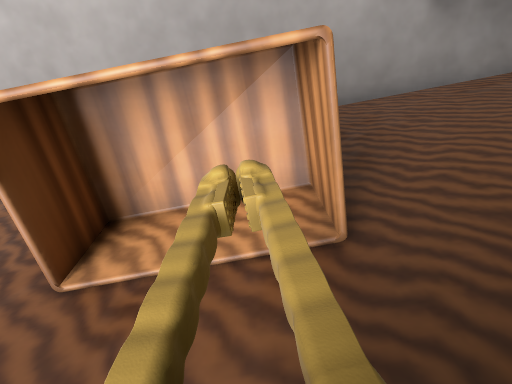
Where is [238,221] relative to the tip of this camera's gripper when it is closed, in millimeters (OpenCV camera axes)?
(-9, 36, 172)

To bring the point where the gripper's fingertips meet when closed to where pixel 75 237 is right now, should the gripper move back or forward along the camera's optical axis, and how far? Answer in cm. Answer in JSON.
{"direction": "forward", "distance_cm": 16.0}

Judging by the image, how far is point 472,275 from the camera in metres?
0.23

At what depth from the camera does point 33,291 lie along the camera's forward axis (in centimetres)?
31.0

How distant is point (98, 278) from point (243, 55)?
26.4 cm

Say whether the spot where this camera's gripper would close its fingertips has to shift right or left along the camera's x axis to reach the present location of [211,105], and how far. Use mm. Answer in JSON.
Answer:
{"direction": "left", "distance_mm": 40}

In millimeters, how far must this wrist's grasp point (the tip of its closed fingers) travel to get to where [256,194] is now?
38

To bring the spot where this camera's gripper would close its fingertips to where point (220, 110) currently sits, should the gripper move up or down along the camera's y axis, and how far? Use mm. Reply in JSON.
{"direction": "up", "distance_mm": 88}

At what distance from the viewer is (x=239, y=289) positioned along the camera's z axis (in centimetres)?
25.9

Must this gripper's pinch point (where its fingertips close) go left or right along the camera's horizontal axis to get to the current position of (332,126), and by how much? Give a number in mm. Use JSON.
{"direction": "right", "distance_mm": 69}

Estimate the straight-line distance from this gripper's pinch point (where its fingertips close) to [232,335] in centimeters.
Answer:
11.2

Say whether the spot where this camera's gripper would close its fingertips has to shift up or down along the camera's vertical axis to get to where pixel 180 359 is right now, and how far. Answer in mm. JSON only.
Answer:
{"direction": "down", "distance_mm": 46}

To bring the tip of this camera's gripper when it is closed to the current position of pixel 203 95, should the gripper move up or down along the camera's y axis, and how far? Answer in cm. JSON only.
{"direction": "up", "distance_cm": 10.2}

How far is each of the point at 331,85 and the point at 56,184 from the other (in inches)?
11.01

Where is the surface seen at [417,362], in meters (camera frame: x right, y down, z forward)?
(0.091, 0.096, 0.178)

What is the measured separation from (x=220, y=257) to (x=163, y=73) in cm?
20.2

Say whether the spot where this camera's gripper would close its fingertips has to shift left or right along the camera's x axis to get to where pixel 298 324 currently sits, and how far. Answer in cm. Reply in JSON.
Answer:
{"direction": "right", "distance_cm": 1.9}

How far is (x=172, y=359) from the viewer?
0.07 metres

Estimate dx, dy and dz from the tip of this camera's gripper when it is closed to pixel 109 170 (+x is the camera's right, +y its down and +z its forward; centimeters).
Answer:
(-16.5, -2.2, 20.4)

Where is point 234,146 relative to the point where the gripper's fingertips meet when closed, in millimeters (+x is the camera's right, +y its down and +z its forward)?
(-16, -50, 200)
